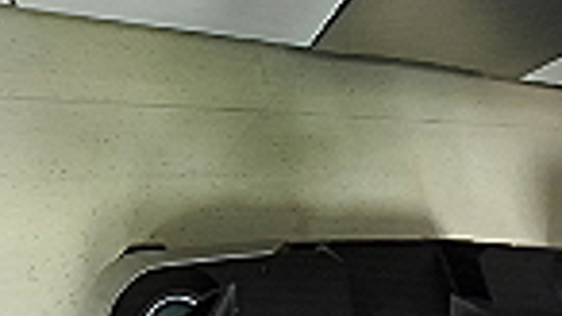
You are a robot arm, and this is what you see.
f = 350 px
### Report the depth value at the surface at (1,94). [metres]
0.554 m

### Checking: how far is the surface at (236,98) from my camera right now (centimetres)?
69.8 cm

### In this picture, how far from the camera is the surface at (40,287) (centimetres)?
50.2 cm

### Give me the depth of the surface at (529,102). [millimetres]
1075 mm

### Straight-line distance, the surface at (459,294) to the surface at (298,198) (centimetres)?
32.1 cm

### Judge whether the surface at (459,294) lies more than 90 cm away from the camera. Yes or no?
no

